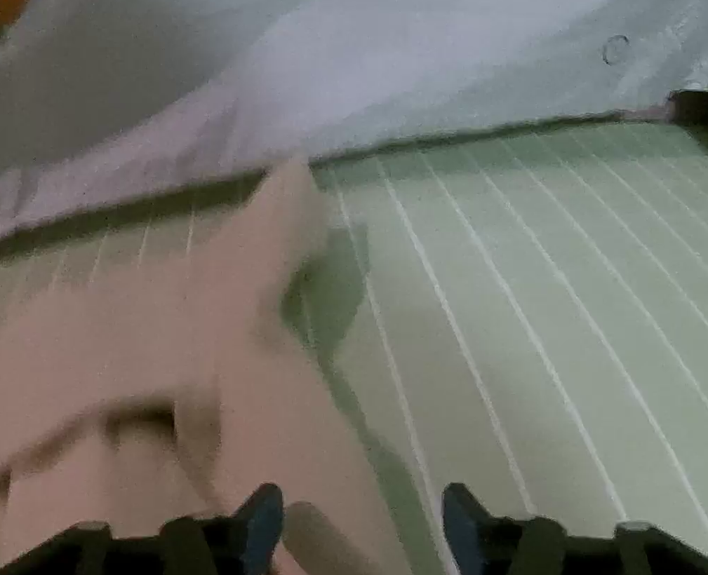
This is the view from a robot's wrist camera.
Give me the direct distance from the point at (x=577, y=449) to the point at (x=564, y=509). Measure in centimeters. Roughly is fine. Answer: 3 cm
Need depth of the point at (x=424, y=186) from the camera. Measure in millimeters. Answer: 385 mm
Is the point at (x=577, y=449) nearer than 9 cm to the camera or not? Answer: no
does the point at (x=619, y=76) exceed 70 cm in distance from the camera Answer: no
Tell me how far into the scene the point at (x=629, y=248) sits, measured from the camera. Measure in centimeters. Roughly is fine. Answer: 31 cm
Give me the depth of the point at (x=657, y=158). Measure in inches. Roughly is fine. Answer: 16 in
